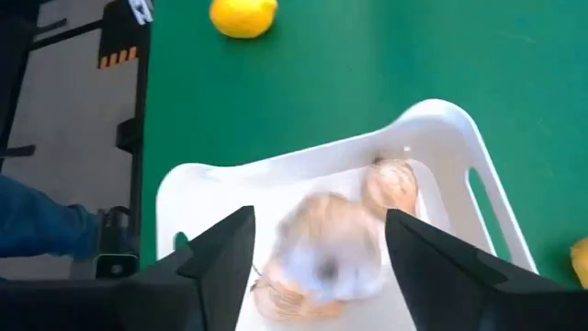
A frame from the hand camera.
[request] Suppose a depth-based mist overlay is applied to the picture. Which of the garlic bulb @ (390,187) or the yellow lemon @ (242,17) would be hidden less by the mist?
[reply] the garlic bulb
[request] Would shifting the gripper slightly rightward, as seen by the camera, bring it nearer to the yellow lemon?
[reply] no
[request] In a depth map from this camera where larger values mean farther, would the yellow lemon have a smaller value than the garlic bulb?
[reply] no
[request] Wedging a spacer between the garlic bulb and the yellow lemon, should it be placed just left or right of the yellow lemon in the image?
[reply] right
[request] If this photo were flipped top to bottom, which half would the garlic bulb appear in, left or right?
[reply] right
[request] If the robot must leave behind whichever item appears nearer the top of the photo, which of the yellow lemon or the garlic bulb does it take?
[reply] the garlic bulb
